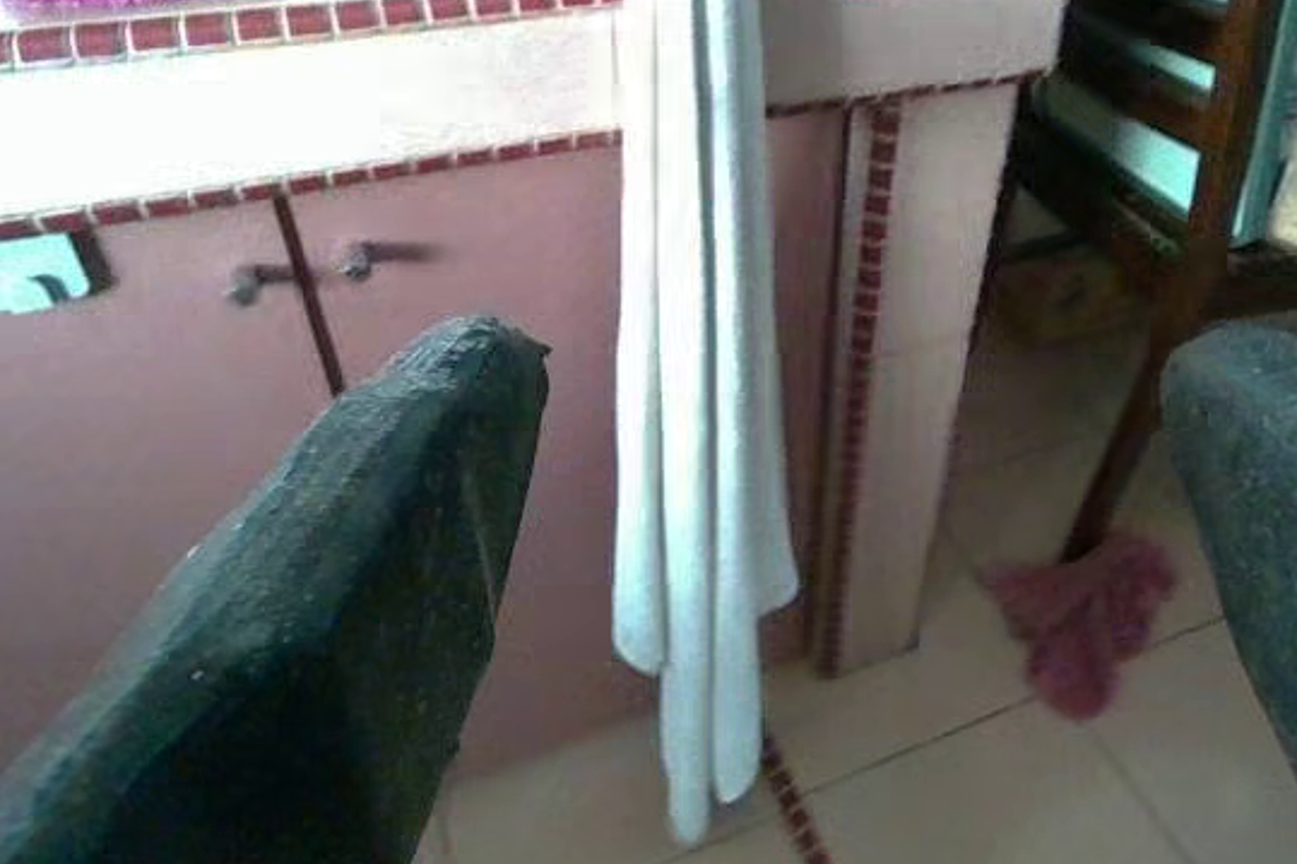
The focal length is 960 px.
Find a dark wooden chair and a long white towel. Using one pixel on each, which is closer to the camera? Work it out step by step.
Dark wooden chair: pixel (1223, 148), depth ≈ 74.8 cm
Long white towel: pixel (691, 220), depth ≈ 48.0 cm
Depths: 48.0 < 74.8
Closer: long white towel
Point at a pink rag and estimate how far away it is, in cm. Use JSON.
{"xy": [1081, 619], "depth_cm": 101.9}
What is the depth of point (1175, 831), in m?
0.862
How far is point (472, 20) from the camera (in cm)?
43.9
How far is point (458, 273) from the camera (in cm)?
56.0
